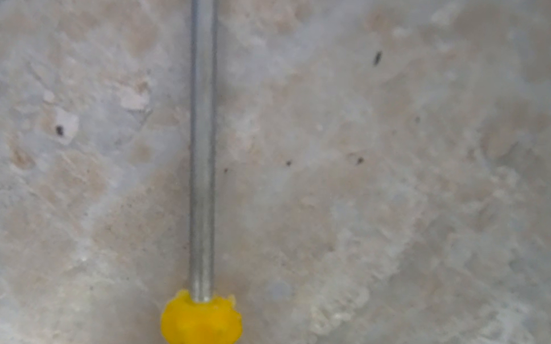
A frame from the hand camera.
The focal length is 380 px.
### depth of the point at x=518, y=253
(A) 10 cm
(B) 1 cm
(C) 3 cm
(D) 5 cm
(A) 10 cm

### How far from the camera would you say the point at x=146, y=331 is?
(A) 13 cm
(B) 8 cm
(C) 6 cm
(B) 8 cm

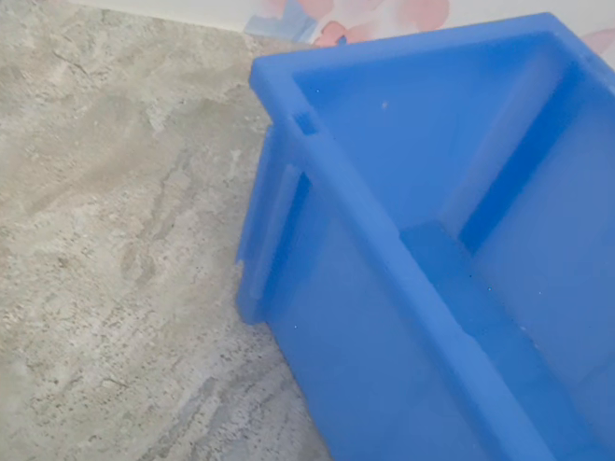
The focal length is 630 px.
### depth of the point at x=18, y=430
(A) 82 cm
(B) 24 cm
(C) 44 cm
(B) 24 cm

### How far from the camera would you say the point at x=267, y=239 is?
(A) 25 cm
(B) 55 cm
(A) 25 cm

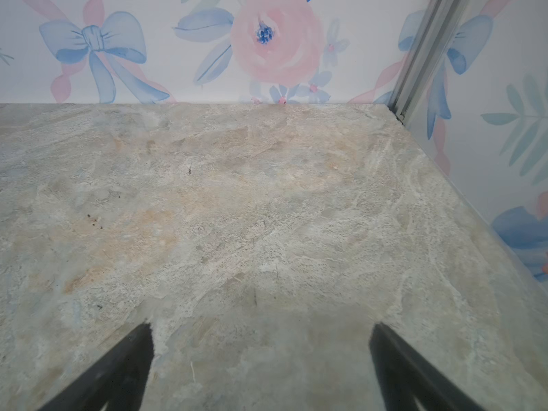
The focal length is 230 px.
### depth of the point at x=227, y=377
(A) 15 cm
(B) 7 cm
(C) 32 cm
(A) 15 cm

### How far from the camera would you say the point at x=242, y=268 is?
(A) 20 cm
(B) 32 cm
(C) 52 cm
(A) 20 cm

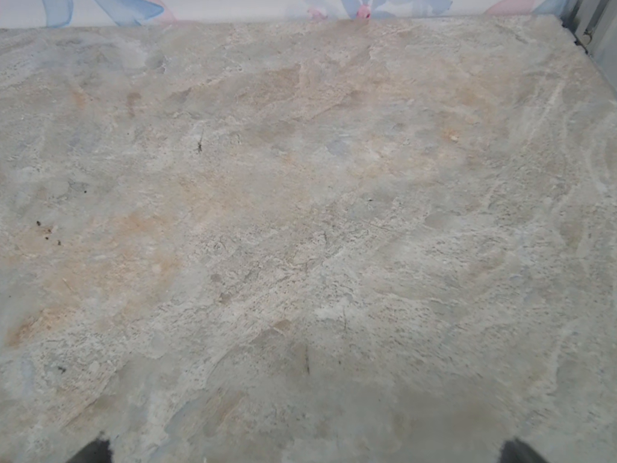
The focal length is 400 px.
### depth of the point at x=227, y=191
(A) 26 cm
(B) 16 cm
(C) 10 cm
(A) 26 cm

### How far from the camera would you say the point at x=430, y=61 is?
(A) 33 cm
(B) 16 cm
(A) 33 cm

